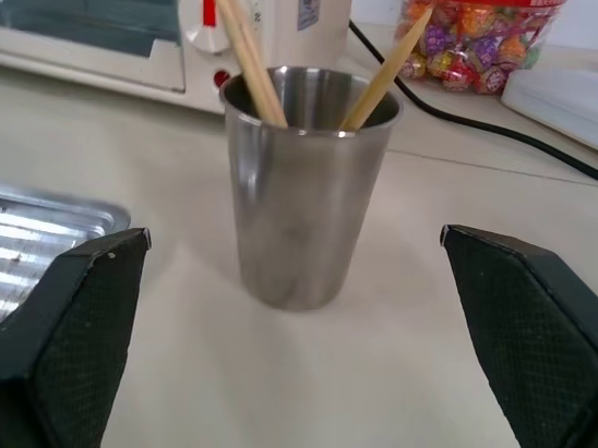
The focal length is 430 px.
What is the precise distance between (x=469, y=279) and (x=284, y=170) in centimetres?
7.6

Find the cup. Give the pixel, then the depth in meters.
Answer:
[303,191], 0.155 meters

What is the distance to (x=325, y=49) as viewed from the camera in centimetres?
34.1

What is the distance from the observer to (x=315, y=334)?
7.18 inches

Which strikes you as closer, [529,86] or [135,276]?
[135,276]

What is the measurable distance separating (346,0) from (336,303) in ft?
0.896

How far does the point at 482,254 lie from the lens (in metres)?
0.087

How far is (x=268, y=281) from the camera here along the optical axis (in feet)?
0.606

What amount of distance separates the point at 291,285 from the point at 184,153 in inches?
6.71

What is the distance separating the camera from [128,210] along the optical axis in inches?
9.49

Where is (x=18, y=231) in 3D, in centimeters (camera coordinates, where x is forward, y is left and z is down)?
(20.7, 14.1, 0.4)

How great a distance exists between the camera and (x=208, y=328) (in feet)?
0.593

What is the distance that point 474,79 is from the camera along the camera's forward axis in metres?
0.412

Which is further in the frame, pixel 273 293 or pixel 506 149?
pixel 506 149

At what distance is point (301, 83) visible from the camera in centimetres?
18.4

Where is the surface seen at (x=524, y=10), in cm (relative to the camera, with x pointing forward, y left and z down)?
(37.8, -19.4, -18.5)

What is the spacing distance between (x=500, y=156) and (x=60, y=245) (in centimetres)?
29.7

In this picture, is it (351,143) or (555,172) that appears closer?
(351,143)
